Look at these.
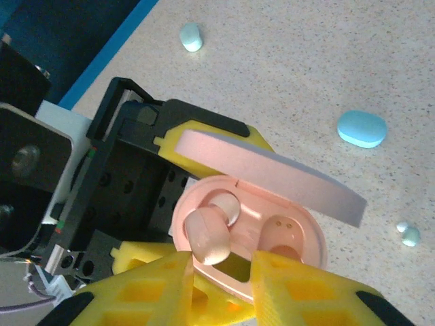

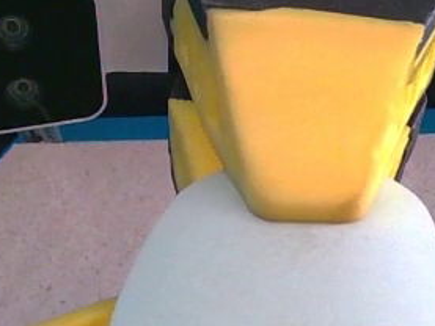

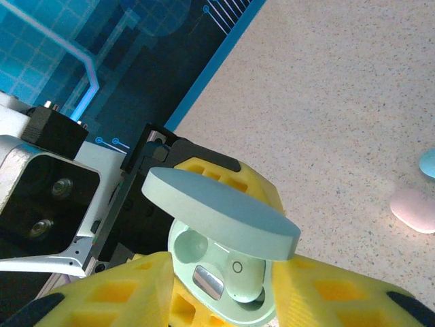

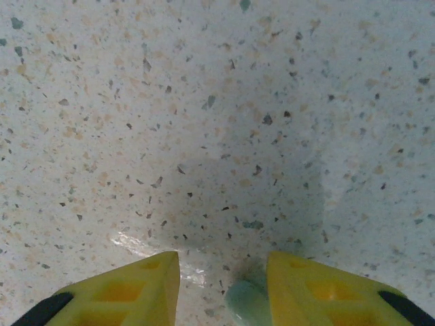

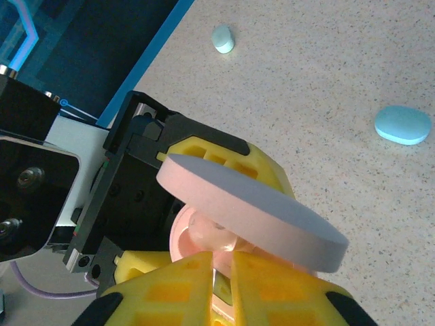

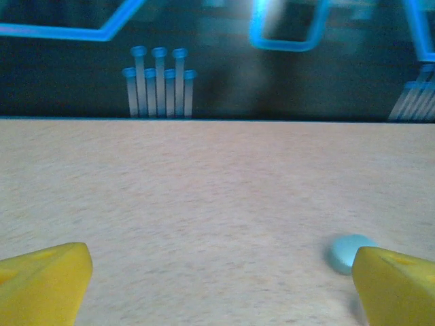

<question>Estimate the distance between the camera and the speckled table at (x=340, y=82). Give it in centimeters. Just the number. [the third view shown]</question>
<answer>47.5</answer>
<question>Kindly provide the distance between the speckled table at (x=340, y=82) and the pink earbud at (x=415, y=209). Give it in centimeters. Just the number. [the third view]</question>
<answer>25.5</answer>
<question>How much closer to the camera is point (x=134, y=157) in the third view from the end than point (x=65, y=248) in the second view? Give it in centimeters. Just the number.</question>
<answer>52.8</answer>
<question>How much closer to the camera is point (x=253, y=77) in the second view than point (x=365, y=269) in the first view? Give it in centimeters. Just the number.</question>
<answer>22.3</answer>
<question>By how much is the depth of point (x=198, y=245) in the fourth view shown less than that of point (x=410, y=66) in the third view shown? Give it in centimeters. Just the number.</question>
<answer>30.7</answer>
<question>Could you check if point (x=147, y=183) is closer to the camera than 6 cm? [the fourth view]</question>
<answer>no</answer>
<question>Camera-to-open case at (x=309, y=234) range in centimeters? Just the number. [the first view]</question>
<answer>9.3</answer>
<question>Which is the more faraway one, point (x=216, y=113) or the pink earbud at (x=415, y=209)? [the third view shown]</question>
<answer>point (x=216, y=113)</answer>
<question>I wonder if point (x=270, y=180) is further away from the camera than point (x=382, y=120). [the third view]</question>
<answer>yes</answer>
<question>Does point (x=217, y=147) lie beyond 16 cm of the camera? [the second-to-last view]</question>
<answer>no</answer>
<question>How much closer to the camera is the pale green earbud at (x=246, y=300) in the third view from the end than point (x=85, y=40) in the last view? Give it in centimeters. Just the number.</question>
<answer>35.9</answer>
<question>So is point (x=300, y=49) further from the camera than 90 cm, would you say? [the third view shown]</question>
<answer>no</answer>
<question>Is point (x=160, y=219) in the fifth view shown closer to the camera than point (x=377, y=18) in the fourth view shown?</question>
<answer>no</answer>
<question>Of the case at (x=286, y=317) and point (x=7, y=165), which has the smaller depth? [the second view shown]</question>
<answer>case at (x=286, y=317)</answer>
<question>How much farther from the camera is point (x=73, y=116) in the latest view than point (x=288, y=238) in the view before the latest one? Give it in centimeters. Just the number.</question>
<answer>46.8</answer>
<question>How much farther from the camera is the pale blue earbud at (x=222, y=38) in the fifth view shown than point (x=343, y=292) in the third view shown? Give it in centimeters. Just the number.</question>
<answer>45.1</answer>
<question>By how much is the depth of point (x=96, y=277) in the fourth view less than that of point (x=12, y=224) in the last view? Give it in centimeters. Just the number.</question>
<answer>24.8</answer>
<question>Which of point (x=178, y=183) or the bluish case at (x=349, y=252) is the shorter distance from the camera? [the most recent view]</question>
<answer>bluish case at (x=349, y=252)</answer>
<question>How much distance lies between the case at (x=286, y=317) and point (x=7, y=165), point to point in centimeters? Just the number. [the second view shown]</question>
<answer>76.8</answer>
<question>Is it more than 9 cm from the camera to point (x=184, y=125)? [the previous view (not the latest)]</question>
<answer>yes</answer>
